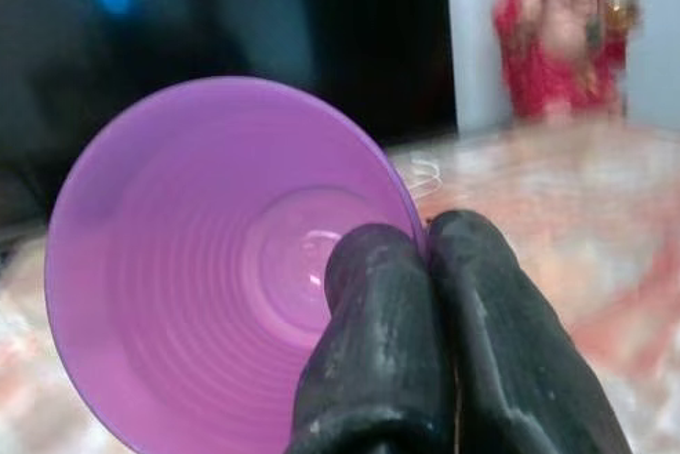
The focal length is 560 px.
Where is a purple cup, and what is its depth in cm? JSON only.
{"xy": [203, 211], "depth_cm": 13.2}
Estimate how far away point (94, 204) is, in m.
0.113
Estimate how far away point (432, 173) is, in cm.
80.5
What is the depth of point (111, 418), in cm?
10.7
